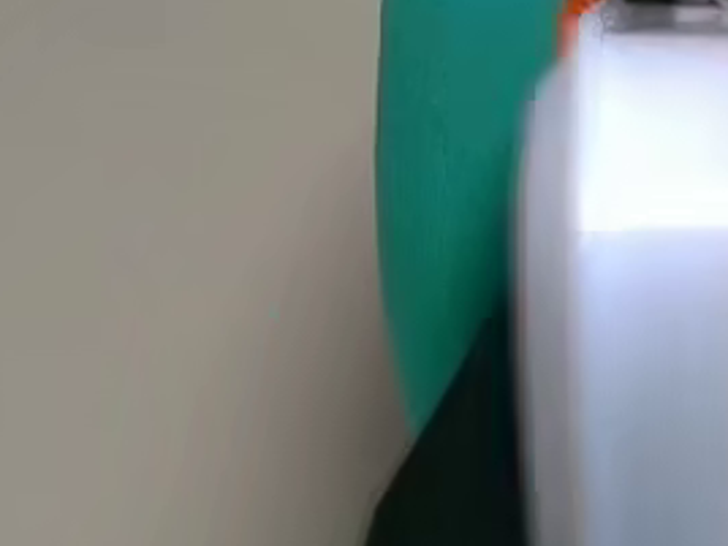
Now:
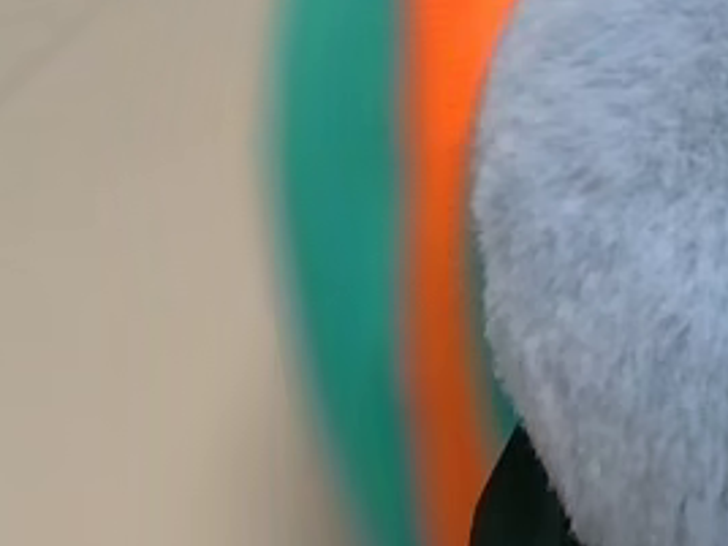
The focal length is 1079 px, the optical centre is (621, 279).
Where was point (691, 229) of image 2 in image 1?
out of view
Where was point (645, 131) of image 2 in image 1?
moved
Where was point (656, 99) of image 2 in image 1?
moved
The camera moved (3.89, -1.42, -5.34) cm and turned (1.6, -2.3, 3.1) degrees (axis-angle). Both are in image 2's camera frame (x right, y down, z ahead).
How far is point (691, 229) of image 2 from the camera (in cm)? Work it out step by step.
In image 1: out of view, so can't triangulate
Depth by eye: about 9.1 cm
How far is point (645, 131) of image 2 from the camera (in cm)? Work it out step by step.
In image 1: it moved, so can't triangulate
Depth by eye: about 9.7 cm
